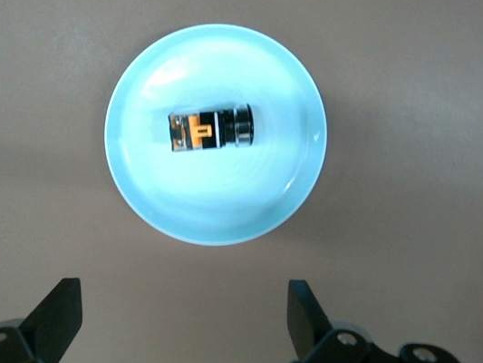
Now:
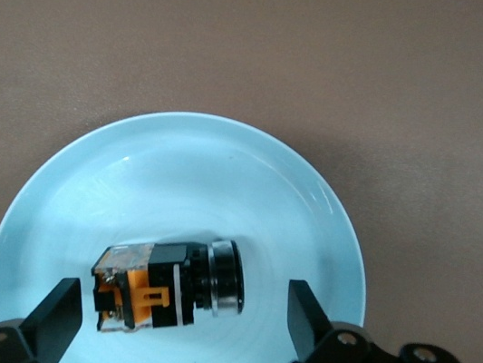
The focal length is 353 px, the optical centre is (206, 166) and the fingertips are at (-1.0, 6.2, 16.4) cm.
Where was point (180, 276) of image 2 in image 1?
[218, 119]
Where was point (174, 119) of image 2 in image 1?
[210, 29]
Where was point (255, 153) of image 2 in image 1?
[260, 50]
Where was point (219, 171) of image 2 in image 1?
[238, 63]
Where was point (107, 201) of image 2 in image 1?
[170, 83]
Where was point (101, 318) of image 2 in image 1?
[173, 143]
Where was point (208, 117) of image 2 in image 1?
[230, 27]
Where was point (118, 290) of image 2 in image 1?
[183, 128]
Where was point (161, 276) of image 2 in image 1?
[207, 119]
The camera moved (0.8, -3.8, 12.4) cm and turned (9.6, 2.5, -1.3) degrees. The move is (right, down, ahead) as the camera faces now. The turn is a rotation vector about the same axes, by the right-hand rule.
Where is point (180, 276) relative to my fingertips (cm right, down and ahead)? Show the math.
Same point in image 1: (218, 119)
Lens distortion: small
With the camera's turn undone = (218, 119) rotated by (-9.6, -2.5, 1.3) degrees = (203, 179)
Disparity in y = 179 - 276 = -97 px
Pixels from centre = 179 - 166 = 13 px
Depth = (focal length * move down - pixels from centre * move ahead) / disparity = (353 * (-3.8) - 13 * 12.4) / (-97) = (-1341.4 - 161.2) / (-97) = -1502.6 / (-97) = 15.5 cm
Right of the camera = (x - centre x) * depth / focal length = (180 - 206) * 15.5 / 353 = -1.1 cm
Down from the camera = (y - centre y) * depth / focal length = (276 - 166) * 15.5 / 353 = 4.8 cm
Offset = (right, down, depth) - fingertips = (-1.1, 4.8, 15.5) - (-1.0, 6.2, 16.4) = (-0.1, -1.4, -0.9) cm
Between the fingers? maybe
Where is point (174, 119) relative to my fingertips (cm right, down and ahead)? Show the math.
Same point in image 1: (210, 29)
Lens distortion: small
With the camera's turn undone = (210, 29) rotated by (-9.6, -2.5, 1.3) degrees = (197, 93)
Disparity in y = 93 - 119 = -26 px
Pixels from centre = 93 - 166 = -73 px
Depth = (focal length * move down - pixels from centre * move ahead) / disparity = (353 * (-3.8) - (-73) * 12.4) / (-26) = (-1341.4 - (-905.2)) / (-26) = -436.2 / (-26) = 16.8 cm
Right of the camera = (x - centre x) * depth / focal length = (174 - 206) * 16.8 / 353 = -1.5 cm
Down from the camera = (y - centre y) * depth / focal length = (119 - 166) * 16.8 / 353 = -2.2 cm
Offset = (right, down, depth) - fingertips = (-1.5, -2.2, 16.8) - (-1.0, 6.2, 16.4) = (-0.5, -8.4, 0.4) cm
Between the fingers? no
